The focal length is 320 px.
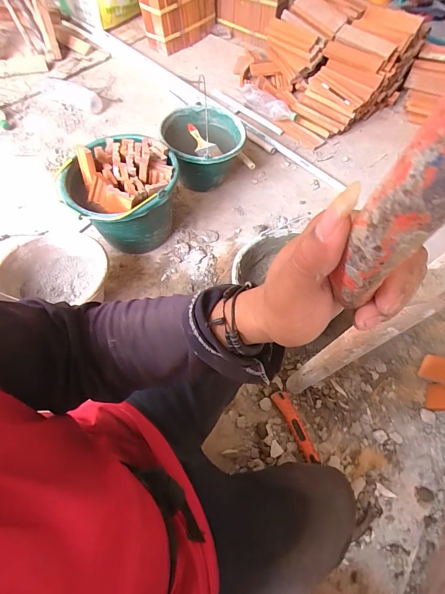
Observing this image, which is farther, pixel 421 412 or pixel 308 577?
pixel 421 412

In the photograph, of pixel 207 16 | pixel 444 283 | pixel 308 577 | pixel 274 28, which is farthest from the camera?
pixel 207 16

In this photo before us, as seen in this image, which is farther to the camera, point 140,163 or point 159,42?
point 159,42

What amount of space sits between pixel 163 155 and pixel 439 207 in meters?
0.853

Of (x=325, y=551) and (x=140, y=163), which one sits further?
(x=140, y=163)

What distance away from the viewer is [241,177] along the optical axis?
1.138 metres

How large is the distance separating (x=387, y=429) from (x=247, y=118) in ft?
3.866

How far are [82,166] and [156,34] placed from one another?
1.021 metres

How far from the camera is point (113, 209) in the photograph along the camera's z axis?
0.800 meters

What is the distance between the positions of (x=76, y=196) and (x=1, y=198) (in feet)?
1.298

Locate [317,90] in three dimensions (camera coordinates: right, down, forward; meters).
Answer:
(0.371, -0.805, 1.256)

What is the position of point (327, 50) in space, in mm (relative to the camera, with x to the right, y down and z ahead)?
(404, -944, 1232)

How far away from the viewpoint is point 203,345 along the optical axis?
24.9 cm

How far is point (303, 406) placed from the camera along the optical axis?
77.7cm

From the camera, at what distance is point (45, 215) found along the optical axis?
1001mm

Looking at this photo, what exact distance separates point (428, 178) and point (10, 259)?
2.941 feet

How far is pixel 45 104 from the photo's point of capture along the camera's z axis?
131.5 cm

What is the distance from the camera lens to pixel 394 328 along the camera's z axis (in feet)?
1.250

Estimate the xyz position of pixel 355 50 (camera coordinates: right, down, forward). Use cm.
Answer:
(50.5, -93.8, 122.2)

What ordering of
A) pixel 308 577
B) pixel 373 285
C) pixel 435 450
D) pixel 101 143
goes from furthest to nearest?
pixel 101 143
pixel 435 450
pixel 308 577
pixel 373 285

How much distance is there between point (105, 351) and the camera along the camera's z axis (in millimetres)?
303

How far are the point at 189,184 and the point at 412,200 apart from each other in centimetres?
104.3

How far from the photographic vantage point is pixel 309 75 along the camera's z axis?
1243 millimetres
